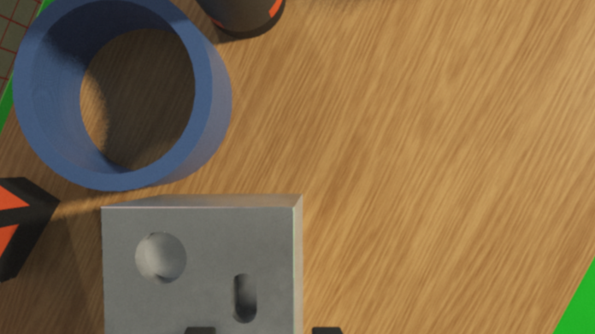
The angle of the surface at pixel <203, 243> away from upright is 90°.
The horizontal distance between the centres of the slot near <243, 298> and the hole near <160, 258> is 35 millimetres.
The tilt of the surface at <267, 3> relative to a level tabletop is 90°.
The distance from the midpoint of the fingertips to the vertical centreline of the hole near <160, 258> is 47 millimetres.
